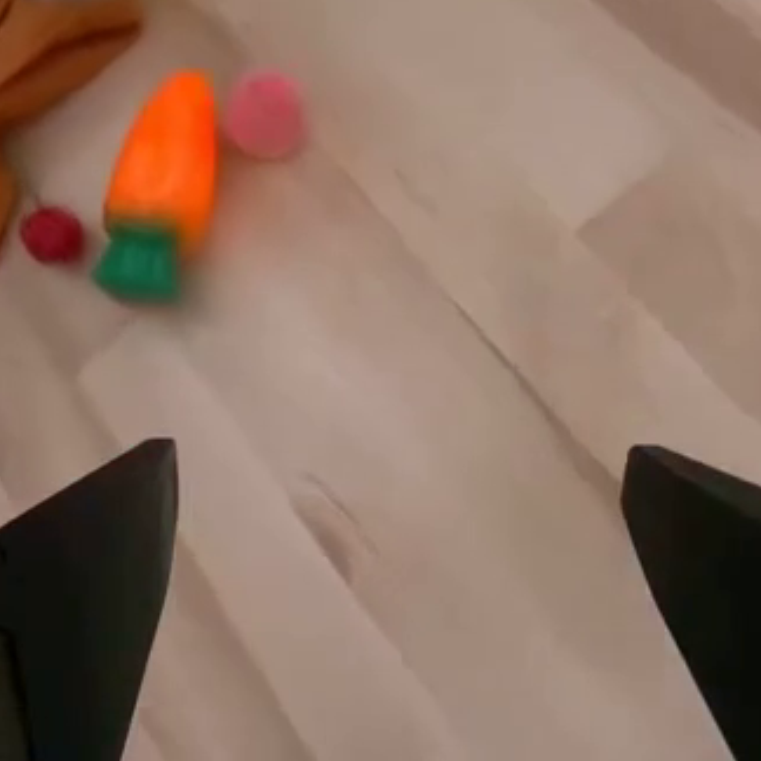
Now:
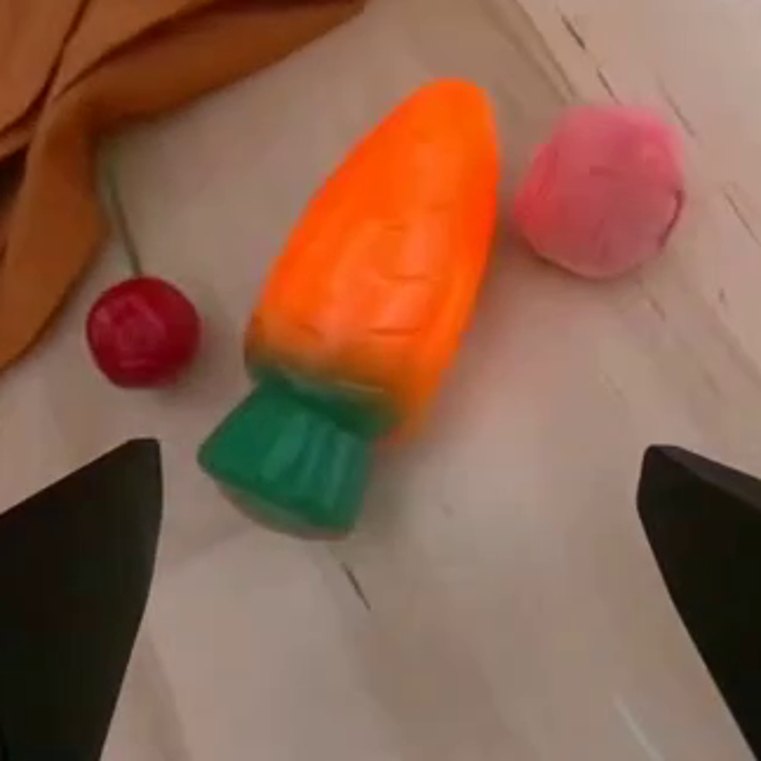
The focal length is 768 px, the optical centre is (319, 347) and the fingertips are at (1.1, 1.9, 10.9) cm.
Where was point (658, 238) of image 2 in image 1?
[294, 132]
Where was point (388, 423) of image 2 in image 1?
[182, 240]
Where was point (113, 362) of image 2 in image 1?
[39, 252]
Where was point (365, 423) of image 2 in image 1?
[170, 242]
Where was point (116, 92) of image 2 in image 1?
[6, 110]
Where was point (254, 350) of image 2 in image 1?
[107, 221]
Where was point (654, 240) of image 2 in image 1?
[292, 133]
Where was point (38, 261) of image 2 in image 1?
out of view
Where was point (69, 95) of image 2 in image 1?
out of view
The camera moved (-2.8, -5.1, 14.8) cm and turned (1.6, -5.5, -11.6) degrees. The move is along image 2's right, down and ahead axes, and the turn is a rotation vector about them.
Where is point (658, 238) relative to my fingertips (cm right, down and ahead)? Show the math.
In image 1: (294, 132)
Lens distortion: small
With the camera's turn undone = (294, 132) rotated by (-1.6, 5.5, 11.6) degrees = (409, 161)
Parallax in x = 409 - 658 = -249 px
Pixels from centre = 409 - 319 = 90 px
Depth = (focal length * move right - pixels from centre * move ahead) / parallax = (768 * (-2.8) - 90 * 14.8) / (-249) = (-2150.4 - 1332) / (-249) = -3482.4 / (-249) = 14.0 cm
Right of the camera = (x - centre x) * depth / focal length = (658 - 319) * 14.0 / 768 = 6.2 cm
Down from the camera = (y - centre y) * depth / focal length = (238 - 347) * 14.0 / 768 = -2.0 cm
Offset = (right, down, depth) - fingertips = (6.2, -2.0, 14.0) - (1.1, 1.9, 10.9) = (5.1, -3.9, 3.1) cm
Is that point where the fingertips would close? no
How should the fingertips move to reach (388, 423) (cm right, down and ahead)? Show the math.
In image 1: (182, 240)
Lens distortion: small
With the camera's turn undone = (182, 240) rotated by (-1.6, 5.5, 11.6) degrees = (279, 245)
Parallax in y = 245 - 423 = -178 px
Pixels from centre = 245 - 347 = -102 px
Depth = (focal length * move down - pixels from centre * move ahead) / parallax = (768 * (-5.1) - (-102) * 14.8) / (-178) = (-3916.8 - (-1509.6)) / (-178) = -2407.2 / (-178) = 13.5 cm
Right of the camera = (x - centre x) * depth / focal length = (388 - 319) * 13.5 / 768 = 1.2 cm
Down from the camera = (y - centre y) * depth / focal length = (423 - 347) * 13.5 / 768 = 1.3 cm
Offset = (right, down, depth) - fingertips = (1.2, 1.3, 13.5) - (1.1, 1.9, 10.9) = (0.1, -0.6, 2.6) cm
Is that point where the fingertips would close? no
